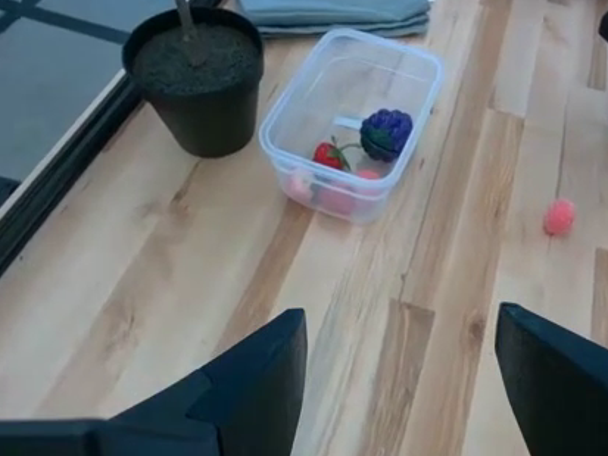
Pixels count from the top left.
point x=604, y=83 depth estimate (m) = 0.542
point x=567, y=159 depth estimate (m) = 0.480
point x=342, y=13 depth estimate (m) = 0.585
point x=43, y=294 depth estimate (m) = 0.416
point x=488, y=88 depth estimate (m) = 0.539
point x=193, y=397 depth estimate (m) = 0.066
